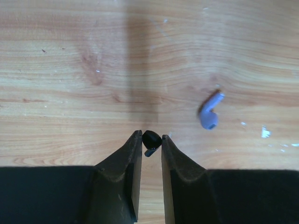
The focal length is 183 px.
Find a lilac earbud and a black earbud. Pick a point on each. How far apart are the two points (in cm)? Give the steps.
Lilac earbud: pixel (208, 114), depth ≈ 15.1 cm
Black earbud: pixel (151, 139), depth ≈ 14.5 cm
Difference across the image ≈ 5.2 cm
Depth difference = 15.1 - 14.5 = 0.6 cm
Distance = √(difference across the image² + depth difference²) = √(5.2² + 0.6²) = 5.2 cm
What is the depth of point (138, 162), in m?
0.10
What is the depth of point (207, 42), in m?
0.12
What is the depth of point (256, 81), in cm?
14.1
